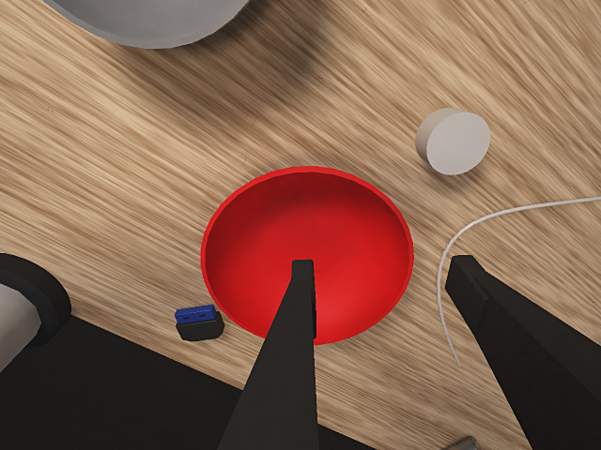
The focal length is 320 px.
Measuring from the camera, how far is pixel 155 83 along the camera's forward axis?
0.202 meters

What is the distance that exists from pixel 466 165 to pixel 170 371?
1.781 m

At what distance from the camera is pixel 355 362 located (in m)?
0.317

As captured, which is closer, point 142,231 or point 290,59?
point 290,59

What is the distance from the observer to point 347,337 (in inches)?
9.77

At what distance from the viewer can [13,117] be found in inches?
8.34

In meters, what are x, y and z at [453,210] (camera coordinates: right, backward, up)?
(0.117, -0.241, 0.011)

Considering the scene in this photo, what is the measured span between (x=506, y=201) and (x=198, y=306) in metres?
0.266

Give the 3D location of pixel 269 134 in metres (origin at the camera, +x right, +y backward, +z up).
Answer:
(-0.021, -0.216, 0.061)

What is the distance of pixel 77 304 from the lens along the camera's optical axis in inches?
11.16

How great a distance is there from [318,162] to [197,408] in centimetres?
193.4

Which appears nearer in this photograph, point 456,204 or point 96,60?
point 96,60

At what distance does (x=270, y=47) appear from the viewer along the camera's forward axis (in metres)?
0.192

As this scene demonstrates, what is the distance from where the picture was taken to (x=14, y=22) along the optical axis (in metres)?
0.187

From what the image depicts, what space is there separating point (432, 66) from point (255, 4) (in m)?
0.112

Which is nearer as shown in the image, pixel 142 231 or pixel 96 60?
pixel 96 60

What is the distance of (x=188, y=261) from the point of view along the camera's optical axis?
10.33 inches
